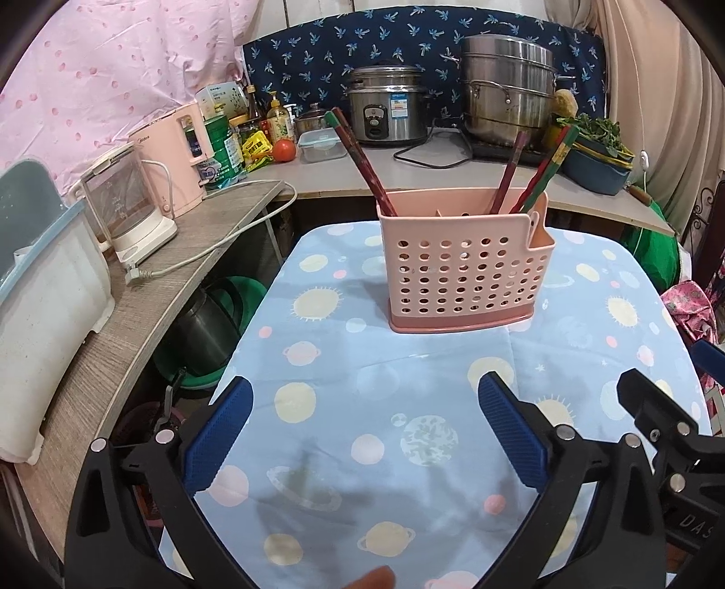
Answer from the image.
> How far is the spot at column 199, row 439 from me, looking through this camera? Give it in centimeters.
I'd estimate 6.4 cm.
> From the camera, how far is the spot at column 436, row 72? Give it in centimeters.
The spot at column 436, row 72 sits about 75.9 cm away.
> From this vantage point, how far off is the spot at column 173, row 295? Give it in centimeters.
Estimated at 31.7 cm.
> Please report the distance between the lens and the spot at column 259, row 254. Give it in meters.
0.686 m or so.
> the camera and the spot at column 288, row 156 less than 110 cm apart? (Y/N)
Y.
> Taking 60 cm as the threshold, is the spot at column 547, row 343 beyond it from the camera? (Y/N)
N.
